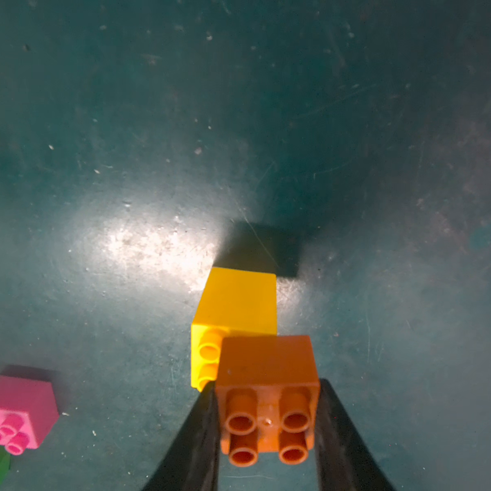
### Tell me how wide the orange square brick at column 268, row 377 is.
3 cm

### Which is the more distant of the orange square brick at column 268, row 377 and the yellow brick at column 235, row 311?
The yellow brick

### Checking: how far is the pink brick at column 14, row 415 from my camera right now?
15 cm

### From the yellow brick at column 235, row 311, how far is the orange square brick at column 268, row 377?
3 cm

